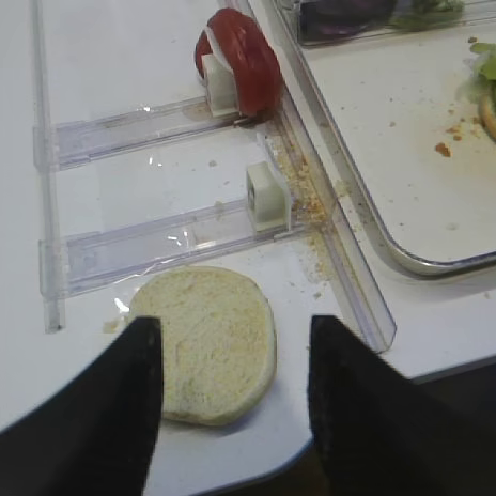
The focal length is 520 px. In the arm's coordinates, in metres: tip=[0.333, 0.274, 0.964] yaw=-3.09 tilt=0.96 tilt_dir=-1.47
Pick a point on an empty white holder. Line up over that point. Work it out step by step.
Empty white holder: at (266, 195)
Going straight down, the gripper lands at: (254, 471)
Offset right in the picture ≈ 0.013 m
Offset up in the picture ≈ 0.137 m
Picture right, in the arm's axes = (cos(yaw), sin(yaw)) = (cos(-3.09), sin(-3.09)) = (-0.999, -0.052)
Picture up, in the arm's axes = (-sin(yaw), cos(yaw)) = (0.052, -0.999)
Move = offset right × picture right + offset up × picture up = 0.013 × (-0.999, -0.052) + 0.137 × (0.052, -0.999) = (-0.006, -0.138) m
Goal = tip + move = (0.333, 0.274) + (-0.006, -0.138) = (0.327, 0.136) m
Distance to move = √((-0.006)² + (-0.138)²) = 0.138 m
Lined up before moving (within 0.02 m)? 0.138 ≥ 0.02, so no
